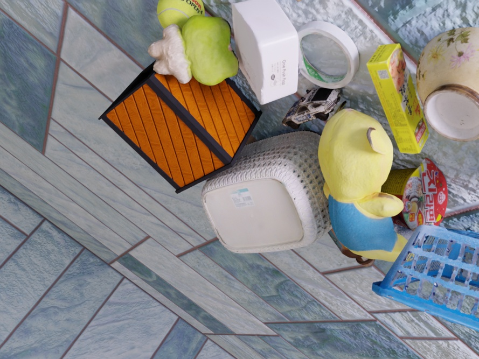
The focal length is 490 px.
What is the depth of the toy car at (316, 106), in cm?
71.6
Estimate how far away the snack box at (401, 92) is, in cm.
62.5
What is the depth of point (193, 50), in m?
0.641
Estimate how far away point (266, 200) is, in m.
0.759
